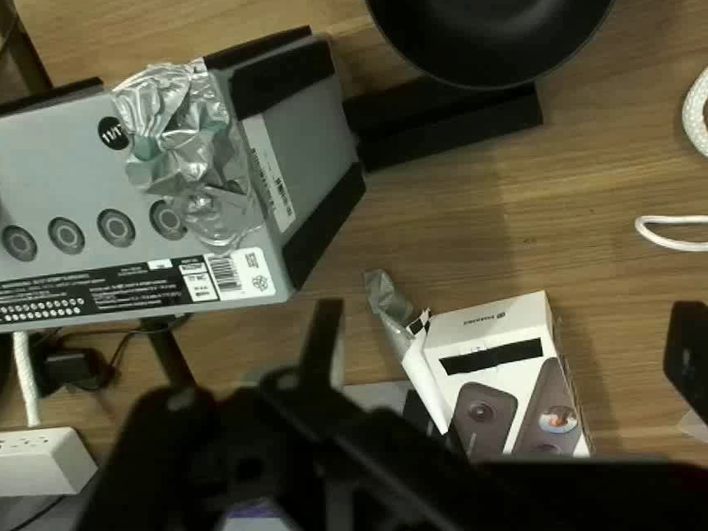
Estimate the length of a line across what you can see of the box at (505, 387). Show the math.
Actual span ~ 13.0 cm
Opposite edges: (429, 410), (567, 369)
Apparent span = sqrt((567 - 429)**2 + (410 - 369)**2) = 144 px
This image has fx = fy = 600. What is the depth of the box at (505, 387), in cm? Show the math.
Distance from the camera = focal length * actual span / apparent span = 600 * 13.0 / 144 = 54.2 cm
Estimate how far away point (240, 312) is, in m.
0.649
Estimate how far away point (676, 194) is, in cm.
49.7
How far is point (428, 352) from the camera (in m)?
0.542
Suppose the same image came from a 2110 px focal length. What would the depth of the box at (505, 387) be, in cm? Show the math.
Distance from the camera = focal length * actual span / apparent span = 2110 * 13.0 / 144 = 190.5 cm
